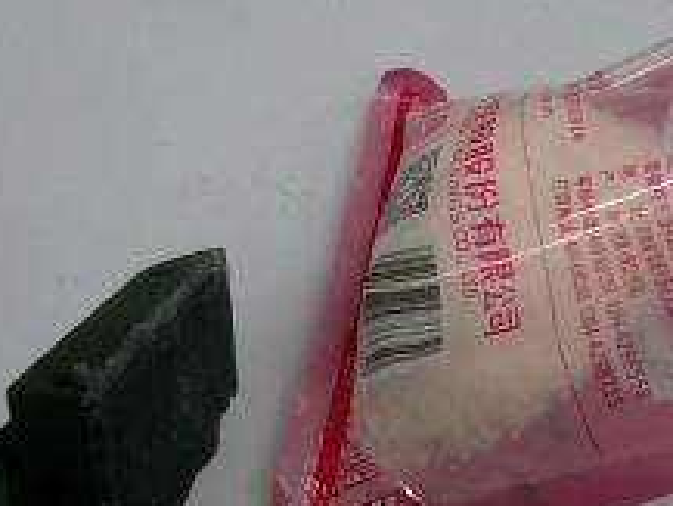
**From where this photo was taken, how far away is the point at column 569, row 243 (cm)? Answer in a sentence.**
From where the picture was taken, the point at column 569, row 243 is about 13.7 cm away.

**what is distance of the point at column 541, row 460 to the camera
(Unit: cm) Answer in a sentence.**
Relative to the camera, the point at column 541, row 460 sits at a depth of 12.7 cm.

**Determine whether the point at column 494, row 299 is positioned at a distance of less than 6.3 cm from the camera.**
No.

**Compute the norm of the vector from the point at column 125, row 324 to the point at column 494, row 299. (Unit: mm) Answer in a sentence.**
The segment joining the point at column 125, row 324 and the point at column 494, row 299 has a length of 81 mm.

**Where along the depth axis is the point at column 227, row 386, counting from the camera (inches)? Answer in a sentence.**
The distance between the lens and the point at column 227, row 386 is 3.8 in.

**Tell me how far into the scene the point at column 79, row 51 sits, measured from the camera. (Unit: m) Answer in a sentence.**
The distance from the camera to the point at column 79, row 51 is 0.252 m.

